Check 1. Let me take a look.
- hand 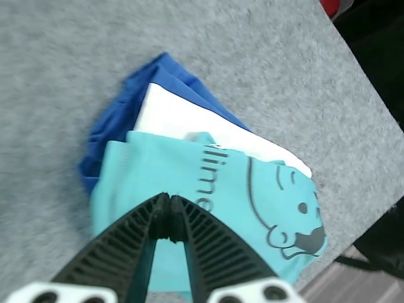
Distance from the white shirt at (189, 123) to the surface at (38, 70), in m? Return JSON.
{"answer_m": 0.152}

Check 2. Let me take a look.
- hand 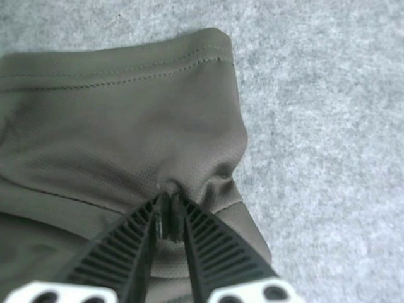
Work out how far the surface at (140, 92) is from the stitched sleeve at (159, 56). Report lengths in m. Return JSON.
{"answer_m": 0.019}

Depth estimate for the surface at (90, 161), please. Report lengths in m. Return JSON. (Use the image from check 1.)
{"answer_m": 0.263}

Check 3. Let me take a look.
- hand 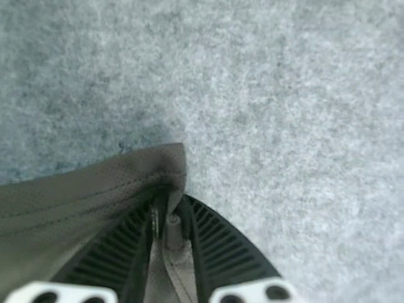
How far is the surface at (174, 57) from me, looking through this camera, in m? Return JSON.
{"answer_m": 0.118}

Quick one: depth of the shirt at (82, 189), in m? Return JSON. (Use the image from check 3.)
{"answer_m": 0.118}

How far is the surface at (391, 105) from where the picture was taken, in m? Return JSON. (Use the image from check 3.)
{"answer_m": 0.126}

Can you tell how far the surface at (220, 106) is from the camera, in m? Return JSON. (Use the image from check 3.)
{"answer_m": 0.122}

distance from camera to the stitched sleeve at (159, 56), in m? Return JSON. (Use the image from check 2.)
{"answer_m": 0.134}

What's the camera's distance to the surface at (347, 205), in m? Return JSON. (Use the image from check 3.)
{"answer_m": 0.132}

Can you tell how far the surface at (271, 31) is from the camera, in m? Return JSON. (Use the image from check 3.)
{"answer_m": 0.119}

